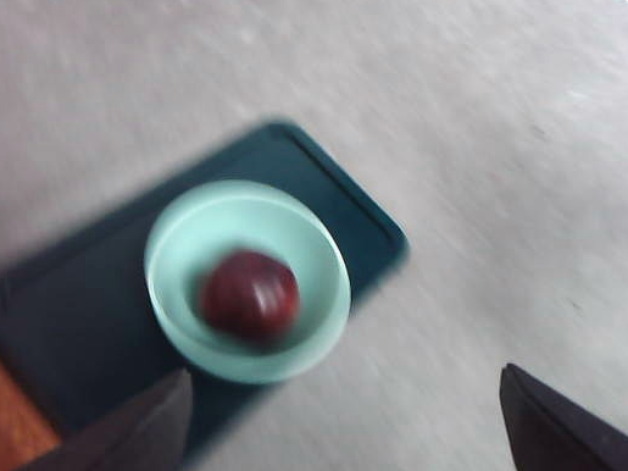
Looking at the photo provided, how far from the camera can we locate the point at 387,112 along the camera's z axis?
0.52 metres

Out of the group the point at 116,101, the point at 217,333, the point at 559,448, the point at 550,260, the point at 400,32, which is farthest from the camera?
the point at 400,32

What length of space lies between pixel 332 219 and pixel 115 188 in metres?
0.16

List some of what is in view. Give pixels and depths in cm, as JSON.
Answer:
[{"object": "bowl", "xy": [200, 231], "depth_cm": 37.0}]

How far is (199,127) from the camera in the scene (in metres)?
0.45

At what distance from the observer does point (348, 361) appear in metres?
0.39

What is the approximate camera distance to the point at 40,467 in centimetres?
8.4

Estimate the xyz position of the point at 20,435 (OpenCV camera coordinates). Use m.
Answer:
(-0.134, 0.091, 0.260)

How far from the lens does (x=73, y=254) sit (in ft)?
1.23

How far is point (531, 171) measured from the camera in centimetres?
53.7

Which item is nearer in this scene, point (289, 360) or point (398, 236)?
point (289, 360)

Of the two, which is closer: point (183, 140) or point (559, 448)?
point (559, 448)

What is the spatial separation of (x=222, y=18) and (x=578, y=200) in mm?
381

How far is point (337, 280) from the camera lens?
0.36 metres

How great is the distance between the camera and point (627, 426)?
1.390 feet

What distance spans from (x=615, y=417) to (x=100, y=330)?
387 mm

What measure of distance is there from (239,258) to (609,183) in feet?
1.36

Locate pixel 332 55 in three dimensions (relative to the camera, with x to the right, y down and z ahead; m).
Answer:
(0.018, -0.173, 0.537)
